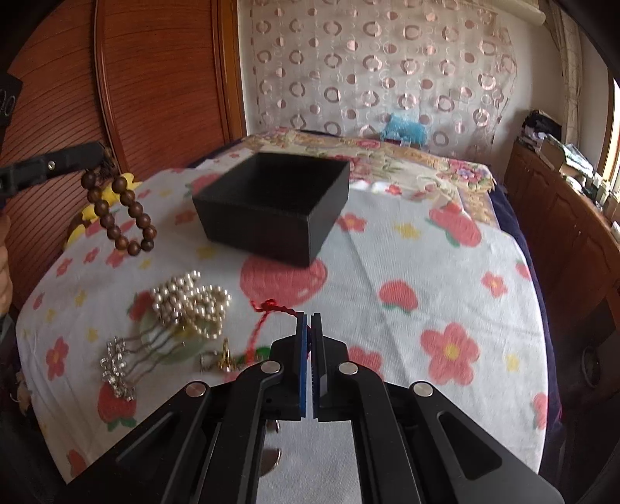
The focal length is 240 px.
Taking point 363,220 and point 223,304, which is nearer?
point 223,304

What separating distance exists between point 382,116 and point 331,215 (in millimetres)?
1926

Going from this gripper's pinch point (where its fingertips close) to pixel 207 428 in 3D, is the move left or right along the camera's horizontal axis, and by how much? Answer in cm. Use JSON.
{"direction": "left", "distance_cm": 3.3}

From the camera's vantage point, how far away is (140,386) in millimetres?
134

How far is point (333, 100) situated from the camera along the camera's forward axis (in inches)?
66.42

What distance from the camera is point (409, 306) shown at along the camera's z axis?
18.5 cm

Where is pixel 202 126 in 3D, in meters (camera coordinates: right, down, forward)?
(-0.562, -0.715, 1.030)

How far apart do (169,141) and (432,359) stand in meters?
1.21

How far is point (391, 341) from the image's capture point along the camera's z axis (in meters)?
0.16

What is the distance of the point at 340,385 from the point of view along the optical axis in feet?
0.24

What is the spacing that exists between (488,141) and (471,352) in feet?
6.83

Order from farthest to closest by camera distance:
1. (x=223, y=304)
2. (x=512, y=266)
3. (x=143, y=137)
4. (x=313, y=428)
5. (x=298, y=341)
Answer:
1. (x=143, y=137)
2. (x=512, y=266)
3. (x=223, y=304)
4. (x=313, y=428)
5. (x=298, y=341)

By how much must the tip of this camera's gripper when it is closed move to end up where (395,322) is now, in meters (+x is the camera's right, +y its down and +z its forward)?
(0.067, 0.012, 0.046)

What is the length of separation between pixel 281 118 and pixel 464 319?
2.29 metres

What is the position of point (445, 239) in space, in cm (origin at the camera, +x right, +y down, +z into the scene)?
(15.8, -2.6, 24.4)

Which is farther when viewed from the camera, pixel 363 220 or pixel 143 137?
pixel 143 137

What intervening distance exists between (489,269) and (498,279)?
16 mm

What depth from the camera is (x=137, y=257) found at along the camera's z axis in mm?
239

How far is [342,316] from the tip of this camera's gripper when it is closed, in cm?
5.9

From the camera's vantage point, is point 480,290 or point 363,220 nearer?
point 480,290

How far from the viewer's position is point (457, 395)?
4.99 inches

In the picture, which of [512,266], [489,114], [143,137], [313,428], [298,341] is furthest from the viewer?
[489,114]

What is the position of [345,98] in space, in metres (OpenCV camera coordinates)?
(0.305, -1.360, 1.640)

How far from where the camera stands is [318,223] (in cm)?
20.4

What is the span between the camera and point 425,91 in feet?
4.47

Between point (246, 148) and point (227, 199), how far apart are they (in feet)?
3.37

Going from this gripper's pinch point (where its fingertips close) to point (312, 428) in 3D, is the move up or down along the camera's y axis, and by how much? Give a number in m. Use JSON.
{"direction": "down", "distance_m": 0.068}
